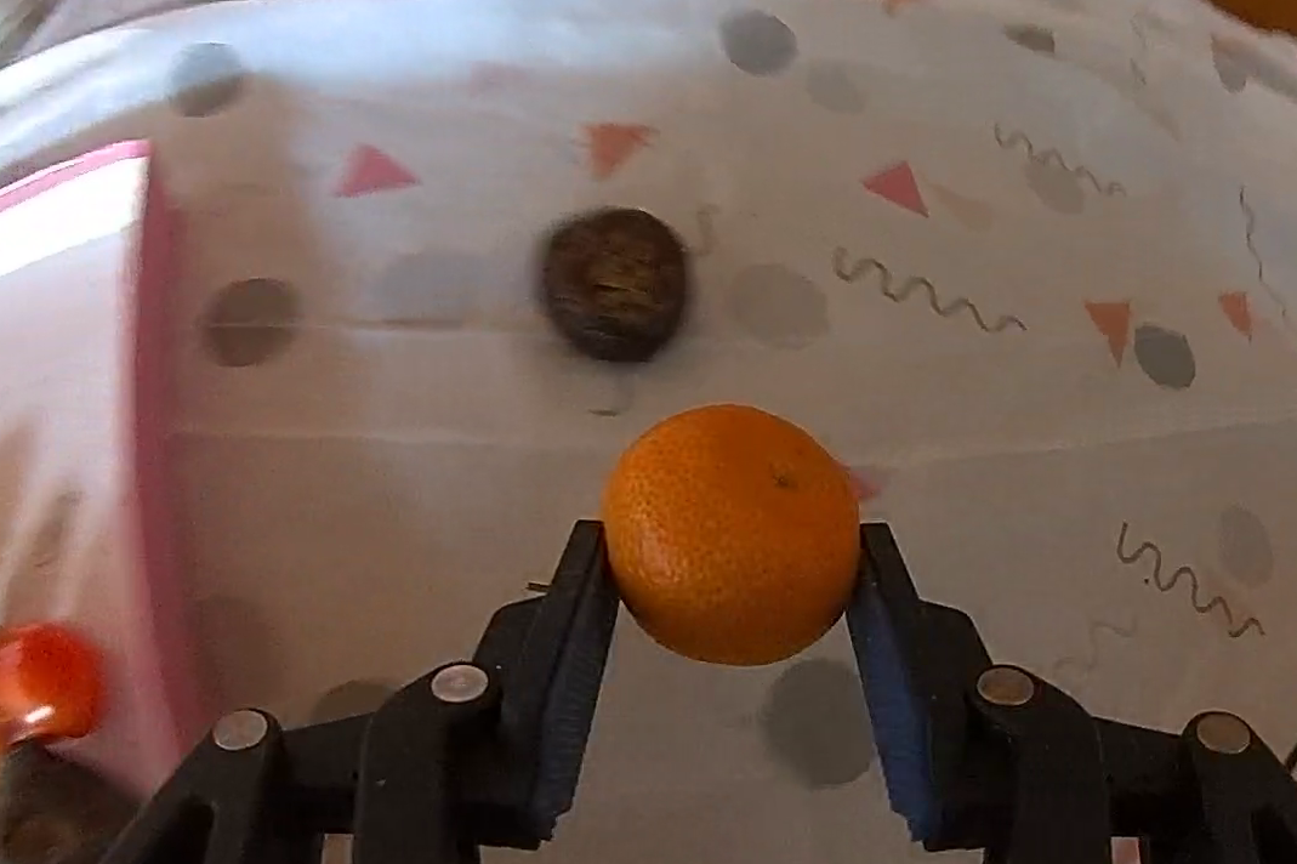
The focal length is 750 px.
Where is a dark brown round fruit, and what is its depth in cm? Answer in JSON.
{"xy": [620, 286], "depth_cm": 18.9}
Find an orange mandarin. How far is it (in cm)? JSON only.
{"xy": [732, 533], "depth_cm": 9.9}
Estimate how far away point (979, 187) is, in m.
0.276
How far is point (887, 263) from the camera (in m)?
0.243
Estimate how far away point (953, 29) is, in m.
0.304
